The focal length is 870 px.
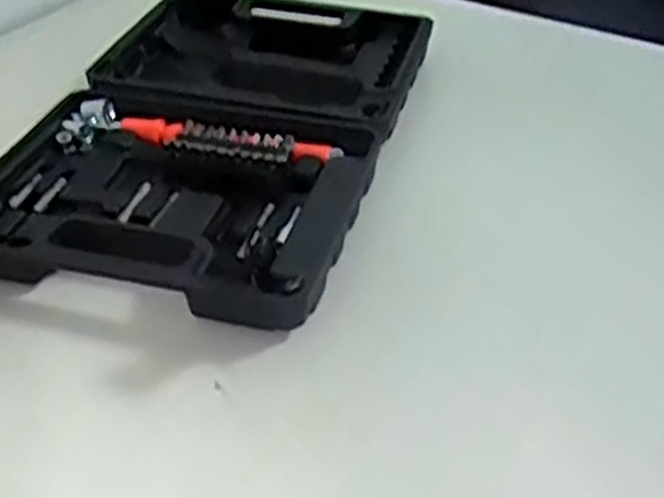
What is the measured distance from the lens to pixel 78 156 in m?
0.54

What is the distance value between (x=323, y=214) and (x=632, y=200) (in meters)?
0.16

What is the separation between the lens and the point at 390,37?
2.127 ft

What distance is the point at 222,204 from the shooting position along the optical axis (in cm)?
48.5

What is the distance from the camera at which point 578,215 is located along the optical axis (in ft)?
1.65

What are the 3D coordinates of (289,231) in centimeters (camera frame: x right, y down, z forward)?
(-2.3, -0.9, 46.7)

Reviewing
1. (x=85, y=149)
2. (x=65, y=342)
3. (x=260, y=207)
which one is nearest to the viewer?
(x=65, y=342)

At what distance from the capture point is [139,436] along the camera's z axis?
0.39 meters

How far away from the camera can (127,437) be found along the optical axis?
391mm

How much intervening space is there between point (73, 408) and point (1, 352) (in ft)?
0.19

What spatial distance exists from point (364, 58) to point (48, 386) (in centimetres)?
34.5

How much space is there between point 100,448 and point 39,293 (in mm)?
107

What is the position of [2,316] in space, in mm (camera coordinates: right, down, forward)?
(-170, 35, 448)

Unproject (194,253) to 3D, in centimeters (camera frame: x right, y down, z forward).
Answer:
(-6.9, 0.2, 43.6)

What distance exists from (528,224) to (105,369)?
28.7 cm

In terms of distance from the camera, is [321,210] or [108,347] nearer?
[108,347]

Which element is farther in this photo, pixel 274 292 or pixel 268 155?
pixel 268 155

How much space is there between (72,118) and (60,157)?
0.101 ft

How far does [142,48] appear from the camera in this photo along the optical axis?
0.64 metres

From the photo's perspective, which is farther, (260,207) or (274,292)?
(260,207)

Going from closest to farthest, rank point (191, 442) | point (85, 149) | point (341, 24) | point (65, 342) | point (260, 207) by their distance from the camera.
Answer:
point (191, 442), point (65, 342), point (260, 207), point (85, 149), point (341, 24)

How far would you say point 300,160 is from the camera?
0.52 meters

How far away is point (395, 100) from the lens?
0.56m
